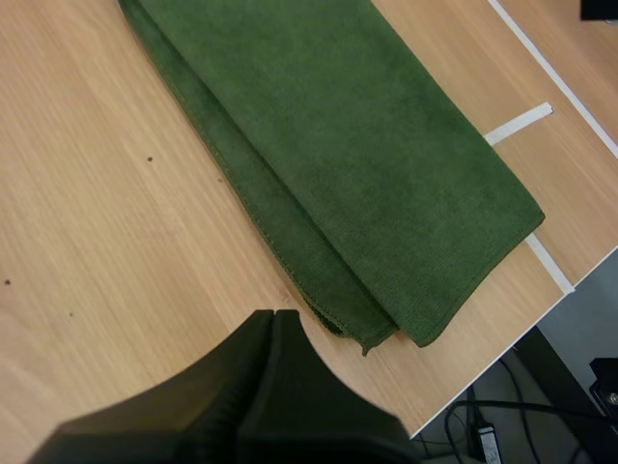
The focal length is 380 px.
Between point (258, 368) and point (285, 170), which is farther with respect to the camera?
point (285, 170)

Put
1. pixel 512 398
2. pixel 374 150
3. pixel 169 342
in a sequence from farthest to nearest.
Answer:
pixel 512 398 → pixel 374 150 → pixel 169 342

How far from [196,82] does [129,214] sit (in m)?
0.115

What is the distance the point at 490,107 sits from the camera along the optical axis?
0.359 m

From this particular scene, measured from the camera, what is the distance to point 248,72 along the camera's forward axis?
30.1 cm

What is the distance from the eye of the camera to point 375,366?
253 mm

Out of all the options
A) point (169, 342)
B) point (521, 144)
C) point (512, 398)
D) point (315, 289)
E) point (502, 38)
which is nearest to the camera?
point (169, 342)

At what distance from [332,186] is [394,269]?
0.248ft

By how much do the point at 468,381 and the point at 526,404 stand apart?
856mm

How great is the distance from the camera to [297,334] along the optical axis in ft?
0.335

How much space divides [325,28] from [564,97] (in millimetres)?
260

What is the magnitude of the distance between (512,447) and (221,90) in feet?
3.407

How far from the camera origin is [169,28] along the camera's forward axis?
0.950 feet

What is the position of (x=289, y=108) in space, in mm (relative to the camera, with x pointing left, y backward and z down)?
(21, -295, -96)

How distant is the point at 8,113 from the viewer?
0.253m

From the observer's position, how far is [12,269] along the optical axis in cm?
22.3

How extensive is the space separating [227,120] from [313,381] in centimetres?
25.0

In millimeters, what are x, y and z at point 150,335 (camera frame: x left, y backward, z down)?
(102, -228, 65)

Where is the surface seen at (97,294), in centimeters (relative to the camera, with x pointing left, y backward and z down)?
(13.5, -22.9, 3.9)

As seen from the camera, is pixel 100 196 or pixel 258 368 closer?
pixel 258 368

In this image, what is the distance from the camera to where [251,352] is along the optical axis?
0.089m

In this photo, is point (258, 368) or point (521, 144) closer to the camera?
point (258, 368)

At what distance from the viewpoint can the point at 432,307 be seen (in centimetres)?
25.9
